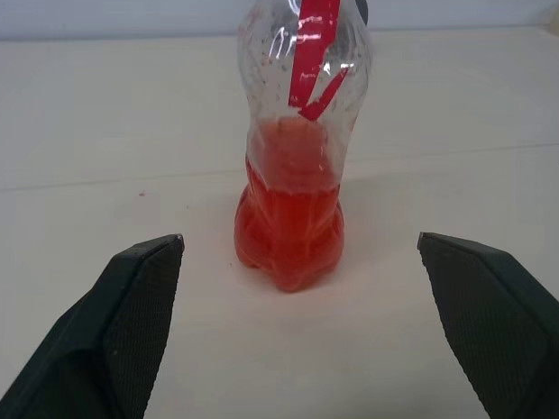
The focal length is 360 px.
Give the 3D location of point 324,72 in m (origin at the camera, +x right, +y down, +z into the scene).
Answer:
(0.014, -0.044, 0.114)

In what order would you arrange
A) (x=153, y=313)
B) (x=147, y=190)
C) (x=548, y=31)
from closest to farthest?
(x=153, y=313)
(x=147, y=190)
(x=548, y=31)

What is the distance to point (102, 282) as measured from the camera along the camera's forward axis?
6.9 centimetres

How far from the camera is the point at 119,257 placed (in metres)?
0.077

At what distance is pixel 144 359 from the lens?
7.2cm

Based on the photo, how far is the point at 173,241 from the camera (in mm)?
96

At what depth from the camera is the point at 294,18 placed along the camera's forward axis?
115 millimetres

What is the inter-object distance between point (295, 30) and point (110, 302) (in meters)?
0.096

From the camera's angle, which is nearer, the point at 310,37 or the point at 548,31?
the point at 310,37

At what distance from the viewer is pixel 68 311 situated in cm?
6.5

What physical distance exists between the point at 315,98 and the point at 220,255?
114 mm

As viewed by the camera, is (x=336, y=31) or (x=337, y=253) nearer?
(x=336, y=31)

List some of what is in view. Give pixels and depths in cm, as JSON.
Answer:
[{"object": "red drink", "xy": [290, 211], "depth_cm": 14.7}]

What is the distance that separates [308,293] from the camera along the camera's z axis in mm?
184

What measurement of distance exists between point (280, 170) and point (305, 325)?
0.080 meters

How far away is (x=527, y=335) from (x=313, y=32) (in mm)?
99

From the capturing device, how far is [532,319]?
6.1cm

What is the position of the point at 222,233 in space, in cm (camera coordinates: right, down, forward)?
(-3.4, 1.5, 21.2)
